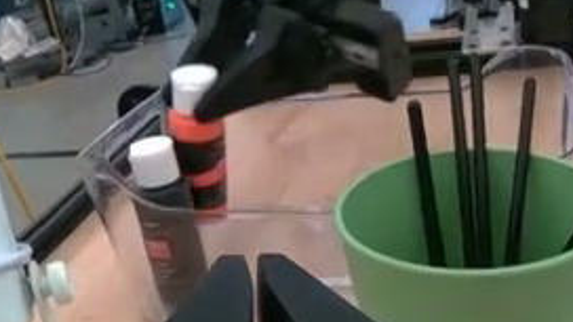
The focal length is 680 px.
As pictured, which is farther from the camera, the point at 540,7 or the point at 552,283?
the point at 540,7

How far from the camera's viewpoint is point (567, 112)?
1.915 ft

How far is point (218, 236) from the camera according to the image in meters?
0.35

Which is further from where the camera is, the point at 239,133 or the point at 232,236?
the point at 239,133

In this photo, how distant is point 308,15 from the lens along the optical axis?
39.6 centimetres

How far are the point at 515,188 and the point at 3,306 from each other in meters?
0.18

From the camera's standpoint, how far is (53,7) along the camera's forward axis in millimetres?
4489

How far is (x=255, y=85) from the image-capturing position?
39.8cm

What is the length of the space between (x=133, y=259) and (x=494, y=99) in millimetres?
386

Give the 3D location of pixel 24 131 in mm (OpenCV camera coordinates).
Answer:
(-1391, -157, 3448)

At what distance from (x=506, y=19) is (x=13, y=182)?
252.8cm

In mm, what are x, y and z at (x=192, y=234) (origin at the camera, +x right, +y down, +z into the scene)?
(-50, 39, 356)

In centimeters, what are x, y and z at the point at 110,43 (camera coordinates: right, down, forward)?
(-123.9, -82.7, 464.5)

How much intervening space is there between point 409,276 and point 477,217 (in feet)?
0.22

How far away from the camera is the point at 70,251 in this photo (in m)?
0.49

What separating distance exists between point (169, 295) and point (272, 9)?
0.566 feet

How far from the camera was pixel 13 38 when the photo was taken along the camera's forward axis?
4.42 m

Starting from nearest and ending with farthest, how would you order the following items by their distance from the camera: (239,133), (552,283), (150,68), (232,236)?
(552,283) < (232,236) < (239,133) < (150,68)

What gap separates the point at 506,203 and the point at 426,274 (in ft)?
0.25

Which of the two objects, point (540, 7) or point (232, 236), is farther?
point (540, 7)

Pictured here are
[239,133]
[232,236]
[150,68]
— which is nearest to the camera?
[232,236]

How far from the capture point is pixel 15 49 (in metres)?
4.42

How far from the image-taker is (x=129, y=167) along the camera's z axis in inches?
15.24
